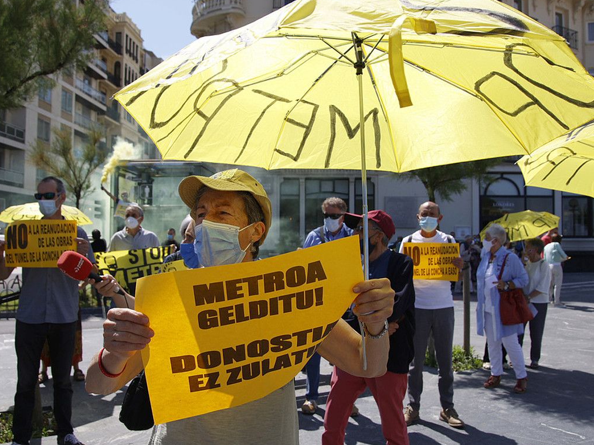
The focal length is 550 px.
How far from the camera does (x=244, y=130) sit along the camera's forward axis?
2.79 metres

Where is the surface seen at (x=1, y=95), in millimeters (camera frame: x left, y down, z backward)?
(2702, -1165, -5019)

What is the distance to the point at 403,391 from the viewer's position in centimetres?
389

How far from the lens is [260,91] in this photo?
2703 millimetres

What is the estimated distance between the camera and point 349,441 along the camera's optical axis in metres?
4.87

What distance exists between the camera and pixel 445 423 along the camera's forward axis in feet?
17.5

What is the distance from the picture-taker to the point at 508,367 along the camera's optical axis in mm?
7545

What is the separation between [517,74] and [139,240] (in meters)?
5.14

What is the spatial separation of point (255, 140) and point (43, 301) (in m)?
2.69

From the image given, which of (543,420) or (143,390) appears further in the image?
(543,420)

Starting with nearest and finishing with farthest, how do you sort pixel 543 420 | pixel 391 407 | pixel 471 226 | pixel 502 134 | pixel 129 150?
pixel 502 134
pixel 391 407
pixel 543 420
pixel 129 150
pixel 471 226

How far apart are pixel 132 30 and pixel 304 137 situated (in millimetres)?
62261

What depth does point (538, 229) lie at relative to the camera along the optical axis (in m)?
10.1

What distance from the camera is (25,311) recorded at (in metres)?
4.42

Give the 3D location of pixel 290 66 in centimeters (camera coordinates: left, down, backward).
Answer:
(3, -71, -252)

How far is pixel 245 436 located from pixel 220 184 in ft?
2.81

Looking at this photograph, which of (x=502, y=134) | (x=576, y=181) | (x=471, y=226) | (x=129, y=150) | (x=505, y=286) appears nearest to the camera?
(x=502, y=134)

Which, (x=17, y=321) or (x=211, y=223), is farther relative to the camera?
(x=17, y=321)

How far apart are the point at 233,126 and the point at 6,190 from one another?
37226mm

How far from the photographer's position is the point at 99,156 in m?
24.5

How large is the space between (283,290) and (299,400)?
4.63 metres

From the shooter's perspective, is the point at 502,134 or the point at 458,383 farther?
the point at 458,383

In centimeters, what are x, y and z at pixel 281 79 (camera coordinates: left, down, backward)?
(8, -69, -268)
